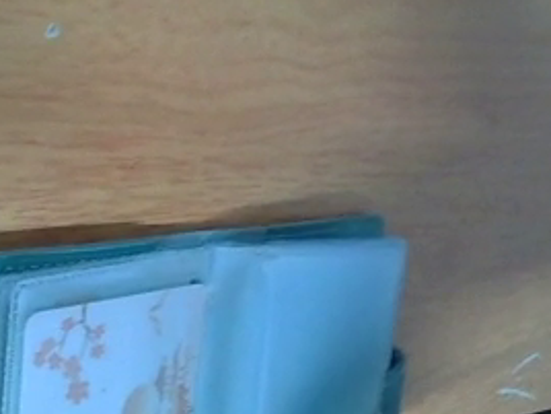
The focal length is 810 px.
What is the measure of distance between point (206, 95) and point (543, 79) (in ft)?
0.631

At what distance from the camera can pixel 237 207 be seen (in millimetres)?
210

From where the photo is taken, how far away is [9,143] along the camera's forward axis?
152mm

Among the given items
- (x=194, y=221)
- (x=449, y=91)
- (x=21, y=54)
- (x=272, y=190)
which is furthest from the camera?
(x=449, y=91)

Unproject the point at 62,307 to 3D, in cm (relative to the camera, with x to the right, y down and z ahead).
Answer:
(-4.2, 2.0, 15.4)

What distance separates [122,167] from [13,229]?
30mm

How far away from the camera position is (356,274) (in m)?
0.223

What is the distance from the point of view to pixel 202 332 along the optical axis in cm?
19.2

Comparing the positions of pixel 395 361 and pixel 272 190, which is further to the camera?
pixel 395 361

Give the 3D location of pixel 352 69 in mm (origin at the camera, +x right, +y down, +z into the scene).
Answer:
(21, -39, 239)

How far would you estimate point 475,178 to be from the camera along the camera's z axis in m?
0.313

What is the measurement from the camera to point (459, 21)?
0.923 feet

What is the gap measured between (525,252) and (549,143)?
46 millimetres

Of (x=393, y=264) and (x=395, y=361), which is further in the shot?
(x=395, y=361)

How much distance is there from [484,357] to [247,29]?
0.674 ft

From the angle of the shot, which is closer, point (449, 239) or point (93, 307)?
point (93, 307)

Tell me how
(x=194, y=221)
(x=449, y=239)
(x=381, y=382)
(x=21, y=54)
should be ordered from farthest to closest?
(x=449, y=239) > (x=381, y=382) > (x=194, y=221) > (x=21, y=54)

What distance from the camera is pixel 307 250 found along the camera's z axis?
0.690 feet

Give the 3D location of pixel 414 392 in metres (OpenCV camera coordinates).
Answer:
(0.050, 0.069, 0.309)

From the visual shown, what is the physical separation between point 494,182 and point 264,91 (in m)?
0.144

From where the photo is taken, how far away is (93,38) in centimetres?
16.4

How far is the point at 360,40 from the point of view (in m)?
0.239

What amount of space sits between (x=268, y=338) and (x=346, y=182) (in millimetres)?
63
